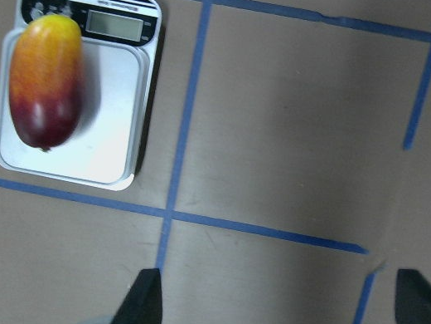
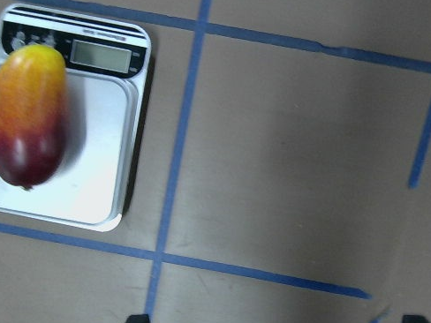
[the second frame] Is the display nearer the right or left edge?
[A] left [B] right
A
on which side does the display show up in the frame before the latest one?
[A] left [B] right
A
